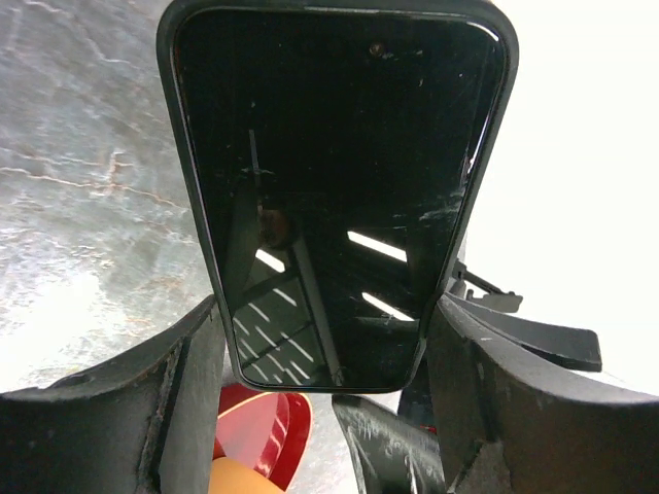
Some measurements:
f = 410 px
Give me the range from the camera to point (319, 251). Use inches. Number only.

4.6

Which is closer to the camera if you compare point (242, 51) and point (139, 120)?

point (242, 51)

Is it point (531, 53) or point (508, 273) that's closer to the camera?

point (531, 53)

Give the depth of point (509, 448) relative to the camera. Use inches. Number only.

2.8

What's the range from the camera to point (576, 187) in inches? Number only.

22.9

Kindly provide the distance between point (242, 51) and point (509, 448). Use inches. Number only.

3.5

Taking depth into account, what's the distance between point (576, 187) and point (139, 120) in inches? Number only.

23.6

